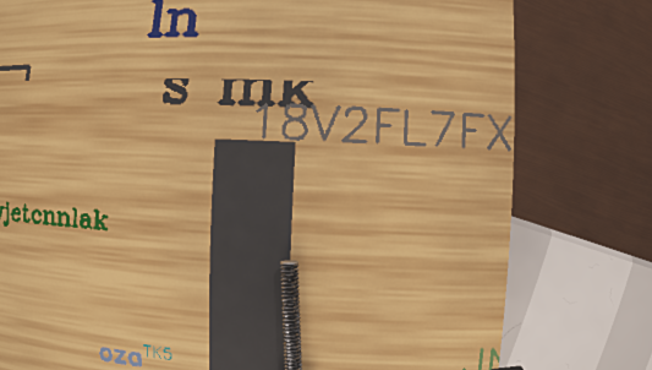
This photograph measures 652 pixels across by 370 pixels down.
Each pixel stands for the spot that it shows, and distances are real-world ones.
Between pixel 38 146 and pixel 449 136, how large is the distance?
0.125 metres

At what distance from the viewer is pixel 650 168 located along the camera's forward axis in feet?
2.872

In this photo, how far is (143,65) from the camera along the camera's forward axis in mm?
143

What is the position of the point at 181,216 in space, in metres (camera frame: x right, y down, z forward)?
(-0.041, 0.009, 0.142)

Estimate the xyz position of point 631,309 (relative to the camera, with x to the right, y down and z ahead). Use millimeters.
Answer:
(95, 39, 138)

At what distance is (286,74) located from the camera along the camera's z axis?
0.463 feet

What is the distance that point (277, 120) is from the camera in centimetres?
14.1

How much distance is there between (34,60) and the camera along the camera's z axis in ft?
0.475

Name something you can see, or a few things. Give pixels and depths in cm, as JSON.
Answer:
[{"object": "bolt", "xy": [292, 335], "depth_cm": 13.4}]

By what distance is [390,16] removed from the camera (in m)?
0.140

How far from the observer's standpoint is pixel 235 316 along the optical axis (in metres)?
0.141

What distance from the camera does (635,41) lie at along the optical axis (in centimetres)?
87.8
